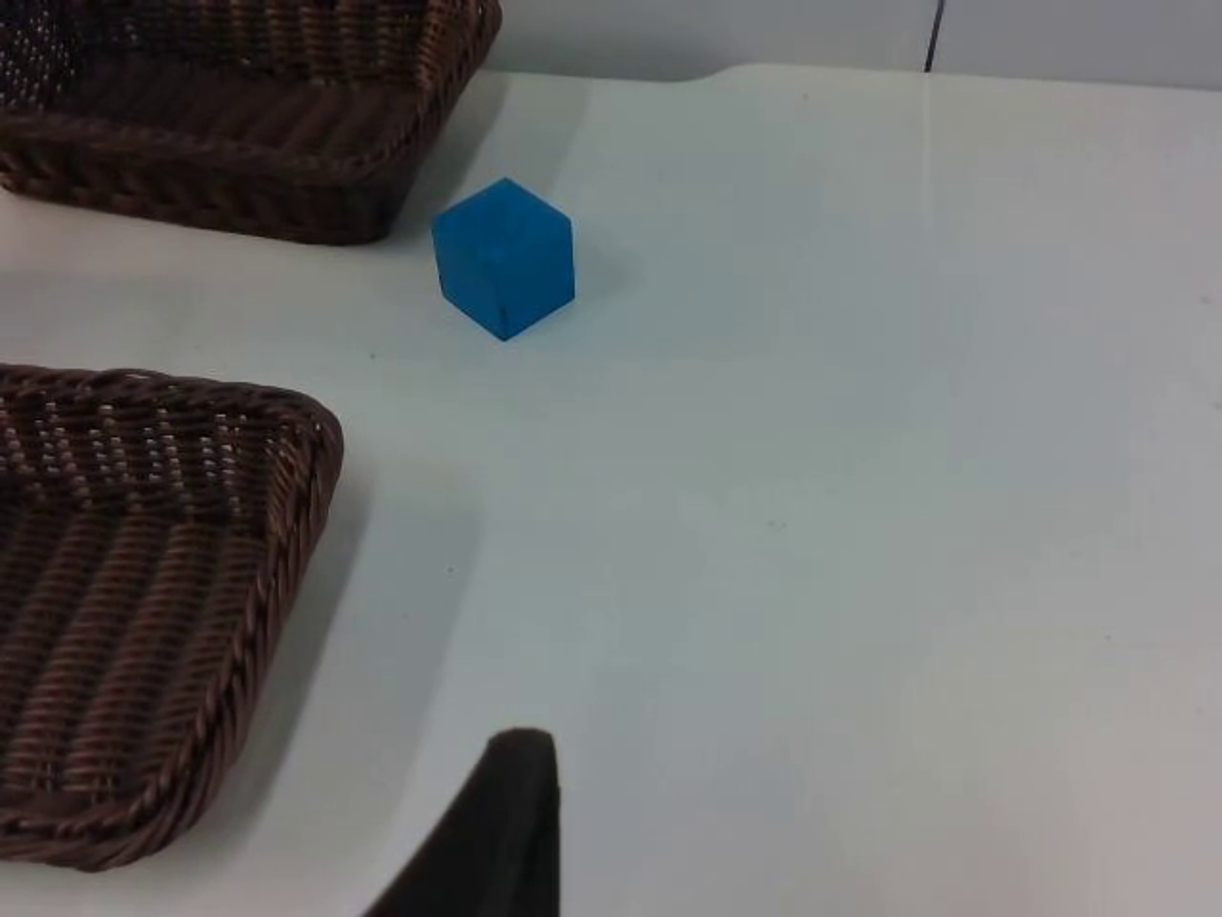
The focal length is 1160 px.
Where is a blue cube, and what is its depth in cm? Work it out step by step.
Pixel: (503, 243)
Endpoints: (473, 198), (541, 317)
Apparent size = sqrt((541 - 473)**2 + (317 - 198)**2) = 137 px
Physical size ~ 6.5 cm
Distance = focal length * physical size / apparent size = 1160 * 6.5 / 137 = 55.0 cm
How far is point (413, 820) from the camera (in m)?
0.410
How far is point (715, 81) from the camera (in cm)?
72.5
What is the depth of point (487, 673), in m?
0.448
